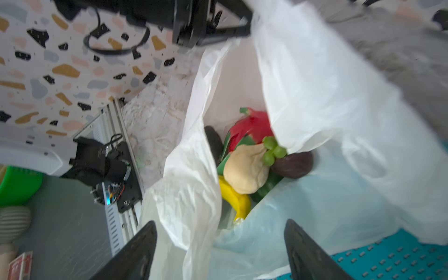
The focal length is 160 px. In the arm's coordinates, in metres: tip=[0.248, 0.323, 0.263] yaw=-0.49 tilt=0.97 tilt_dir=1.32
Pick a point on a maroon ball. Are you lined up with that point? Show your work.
Maroon ball: at (294, 164)
Where the gripper would land if lowered straight down: (251, 224)
Gap right in the image ≈ 0.063 m
Gap up in the image ≈ 0.063 m
Image right, in the arm's axes = (cos(yaw), sin(yaw)) = (cos(-0.49), sin(-0.49)) = (0.882, -0.471)
Image up, in the arm's axes = (-sin(yaw), cos(yaw)) = (0.471, 0.882)
Move = gap right * image right + gap up * image up = 0.063 * (0.882, -0.471) + 0.063 * (0.471, 0.882) = (0.085, 0.026) m
Goal = tip + move = (0.248, 0.323) + (0.085, 0.026) = (0.333, 0.349) m
Distance to move = sqrt(0.085^2 + 0.026^2) = 0.089 m
Lined up (within 0.02 m)? 0.089 >= 0.02, so no
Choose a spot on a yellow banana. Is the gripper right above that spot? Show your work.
Yellow banana: at (236, 201)
Where the gripper would land if lowered straight down: (251, 224)
Gap right in the image ≈ -0.024 m
Gap up in the image ≈ 0.029 m
Image right, in the arm's axes = (cos(yaw), sin(yaw)) = (cos(-0.49), sin(-0.49)) = (0.882, -0.471)
Image up, in the arm's axes = (-sin(yaw), cos(yaw)) = (0.471, 0.882)
Move = gap right * image right + gap up * image up = -0.024 * (0.882, -0.471) + 0.029 * (0.471, 0.882) = (-0.008, 0.037) m
Goal = tip + move = (0.248, 0.323) + (-0.008, 0.037) = (0.240, 0.360) m
Distance to move = sqrt((-0.008)^2 + 0.037^2) = 0.038 m
Lined up (within 0.02 m)? 0.038 >= 0.02, so no
